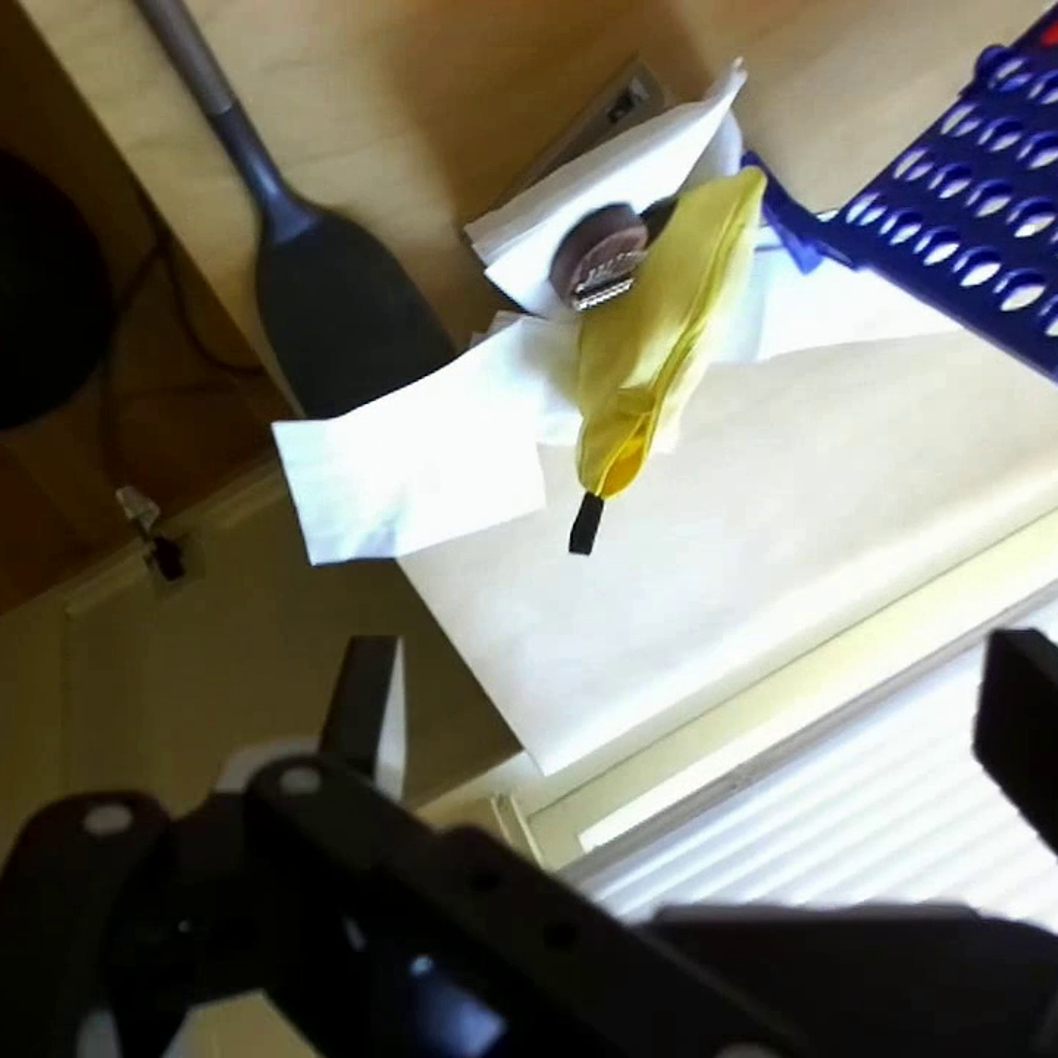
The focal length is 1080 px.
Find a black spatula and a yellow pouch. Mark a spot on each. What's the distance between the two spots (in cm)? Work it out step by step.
Black spatula: pixel (353, 328), depth ≈ 59.9 cm
Yellow pouch: pixel (647, 335), depth ≈ 63.2 cm
Difference across the image ≈ 16.8 cm
Depth difference = 63.2 - 59.9 = 3.3 cm
Straight-line distance = sqrt(difference across the image^2 + depth difference^2) = sqrt(16.8^2 + 3.3^2) = 17.1 cm
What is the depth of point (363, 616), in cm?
120.6
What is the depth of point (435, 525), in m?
0.713
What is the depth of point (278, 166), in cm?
56.9
